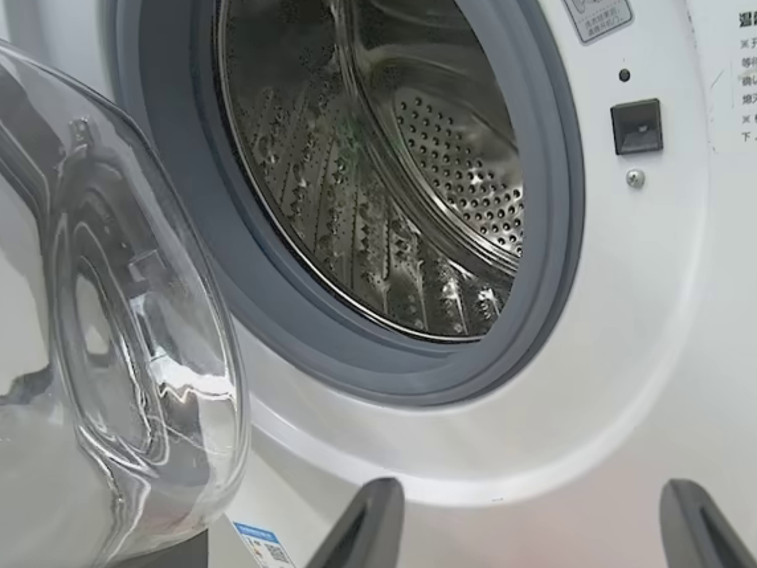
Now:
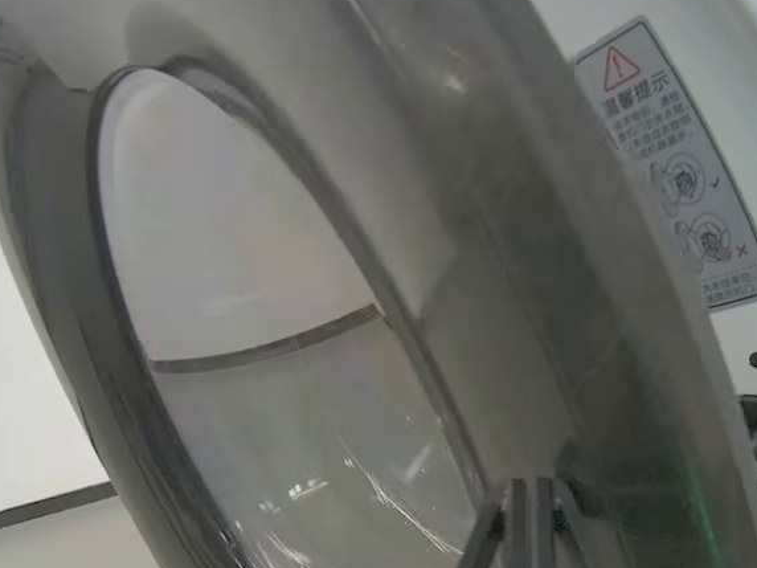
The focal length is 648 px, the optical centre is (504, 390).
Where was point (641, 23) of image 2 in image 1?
out of view
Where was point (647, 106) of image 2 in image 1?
out of view
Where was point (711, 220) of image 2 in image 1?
out of view
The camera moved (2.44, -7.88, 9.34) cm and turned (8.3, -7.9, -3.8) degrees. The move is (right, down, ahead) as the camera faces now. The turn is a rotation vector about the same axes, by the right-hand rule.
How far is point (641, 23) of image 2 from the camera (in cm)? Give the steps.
Same point in image 1: out of view, so can't triangulate
Depth by eye: about 16.3 cm
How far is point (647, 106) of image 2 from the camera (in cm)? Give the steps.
Same point in image 1: out of view, so can't triangulate
Depth by eye: about 17.2 cm
